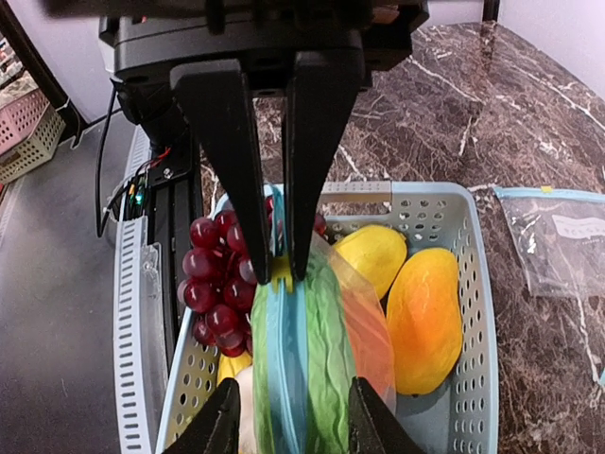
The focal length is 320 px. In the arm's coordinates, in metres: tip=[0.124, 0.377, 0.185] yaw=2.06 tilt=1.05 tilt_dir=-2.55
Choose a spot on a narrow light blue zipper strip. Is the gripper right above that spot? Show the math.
Narrow light blue zipper strip: at (505, 193)
Spot straight below the gripper: (296, 393)
Offset right in the picture ≈ 0.207 m
Offset up in the picture ≈ 0.196 m
Picture right, in the arm's axes = (cos(yaw), sin(yaw)) = (cos(2.06), sin(2.06)) = (-0.470, 0.883)
Picture up, in the arm's axes = (-sin(yaw), cos(yaw)) = (-0.883, -0.470)
Move = offset right × picture right + offset up × picture up = 0.207 × (-0.470, 0.883) + 0.196 × (-0.883, -0.470) = (-0.270, 0.091) m
Goal = tip + move = (0.124, 0.377) + (-0.270, 0.091) = (-0.146, 0.468) m
Length of the move = √((-0.270)² + 0.091²) = 0.285 m
Lined up (within 0.02 m)? 0.285 ≥ 0.02, so no
